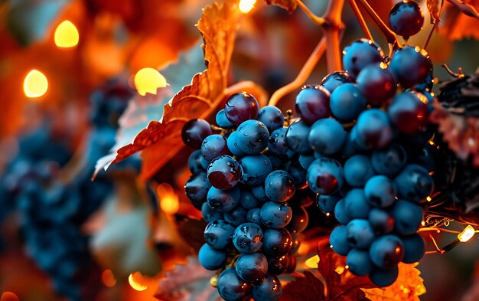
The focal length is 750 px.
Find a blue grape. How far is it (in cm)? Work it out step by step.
Pixel: (410, 66)
Edge pixels: (389, 63), (431, 69)
Size in the image = √((431 − 389)² + (69 − 63)²) = 42 px
Actual size ≈ 1.4 cm
Distance from the camera = focal length × actual size ÷ size in the image = 750 × 1.4 ÷ 42 = 25.0 cm
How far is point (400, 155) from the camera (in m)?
0.239
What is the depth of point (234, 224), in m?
0.273
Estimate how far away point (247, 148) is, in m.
0.264
